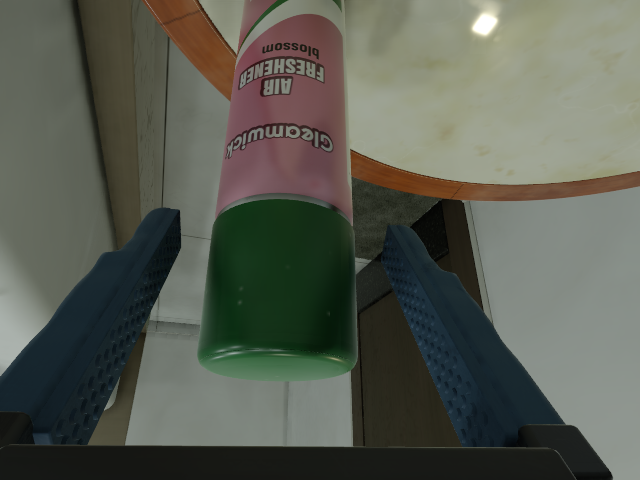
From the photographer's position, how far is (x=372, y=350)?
1.776 metres

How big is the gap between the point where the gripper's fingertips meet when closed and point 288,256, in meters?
0.036

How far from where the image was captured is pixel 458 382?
9.8 cm

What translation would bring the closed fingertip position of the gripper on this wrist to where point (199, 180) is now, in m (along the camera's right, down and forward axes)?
(-0.377, -0.191, 1.184)

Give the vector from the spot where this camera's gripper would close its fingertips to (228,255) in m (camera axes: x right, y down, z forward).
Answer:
(-0.016, 0.007, -0.030)

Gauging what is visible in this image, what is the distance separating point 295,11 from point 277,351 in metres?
0.152

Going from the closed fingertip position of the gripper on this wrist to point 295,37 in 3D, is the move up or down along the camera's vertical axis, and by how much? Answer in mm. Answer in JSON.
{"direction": "up", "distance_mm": 86}

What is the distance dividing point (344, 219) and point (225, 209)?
4.4 cm

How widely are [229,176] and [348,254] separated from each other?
0.176 feet

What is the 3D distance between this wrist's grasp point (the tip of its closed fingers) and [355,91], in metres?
0.185

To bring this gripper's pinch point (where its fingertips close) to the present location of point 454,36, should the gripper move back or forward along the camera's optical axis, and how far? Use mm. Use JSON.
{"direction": "forward", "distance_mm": 102}

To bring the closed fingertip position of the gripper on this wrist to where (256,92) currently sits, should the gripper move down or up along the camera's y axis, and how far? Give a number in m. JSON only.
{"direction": "up", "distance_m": 0.058}

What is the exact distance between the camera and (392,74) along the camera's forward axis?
11.70 inches

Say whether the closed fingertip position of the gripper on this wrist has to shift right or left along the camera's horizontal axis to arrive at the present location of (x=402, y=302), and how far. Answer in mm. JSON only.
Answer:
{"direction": "right", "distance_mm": 42}

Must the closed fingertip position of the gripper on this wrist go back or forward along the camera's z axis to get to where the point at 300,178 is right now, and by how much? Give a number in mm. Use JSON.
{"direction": "back", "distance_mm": 20}

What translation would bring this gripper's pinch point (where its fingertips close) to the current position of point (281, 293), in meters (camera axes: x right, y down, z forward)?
(0.002, 0.018, -0.041)

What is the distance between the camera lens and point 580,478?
72mm

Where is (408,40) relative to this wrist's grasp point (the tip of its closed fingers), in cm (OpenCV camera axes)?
(7.2, -12.9, 10.5)

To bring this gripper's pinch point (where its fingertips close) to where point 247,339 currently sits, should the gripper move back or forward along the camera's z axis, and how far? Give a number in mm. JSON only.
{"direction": "back", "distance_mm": 46}

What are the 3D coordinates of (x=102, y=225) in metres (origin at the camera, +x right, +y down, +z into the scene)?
(-0.468, -0.031, 0.897)
